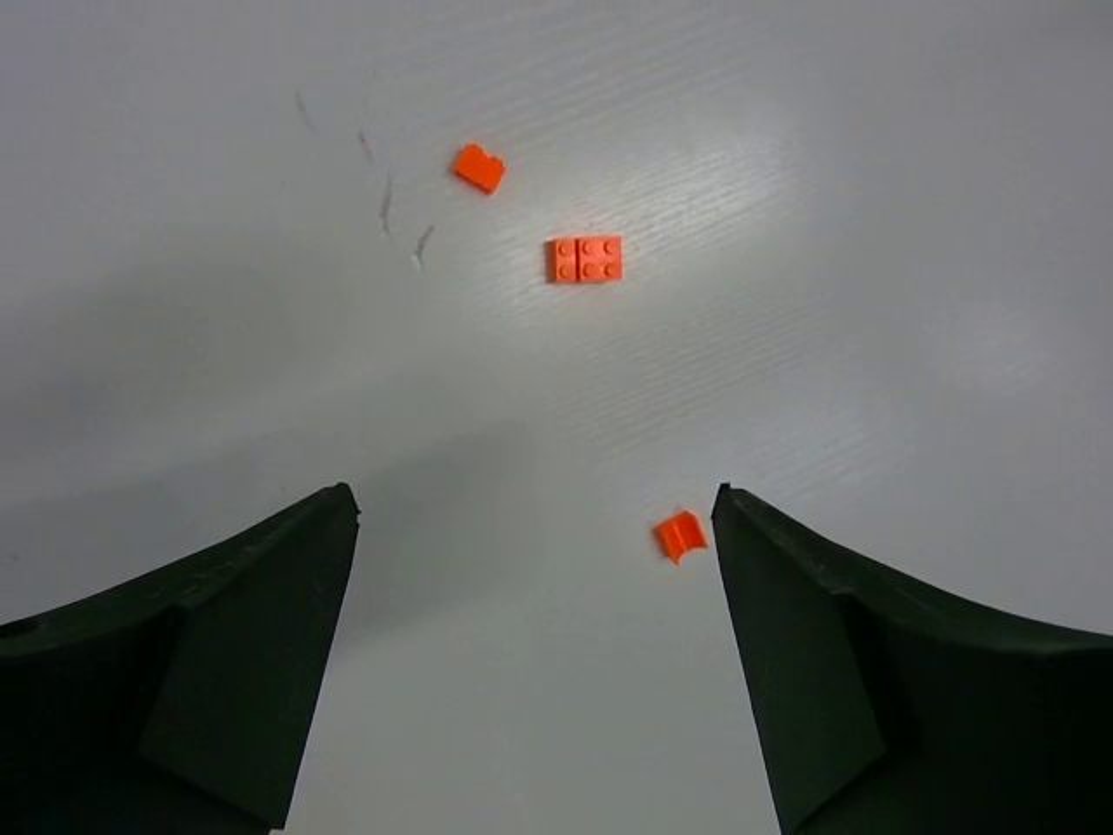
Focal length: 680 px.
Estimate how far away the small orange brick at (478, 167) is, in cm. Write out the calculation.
Real span: about 1.6 cm
Endpoints: (460, 156), (500, 181)
Span in the image = sqrt((500 - 460)^2 + (181 - 156)^2) = 47 px
Distance from the camera = focal length * real span / span in the image = 680 * 1.6 / 47 = 23.1 cm
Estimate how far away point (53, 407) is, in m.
0.22
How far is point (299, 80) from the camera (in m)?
0.22
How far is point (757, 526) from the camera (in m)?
0.12
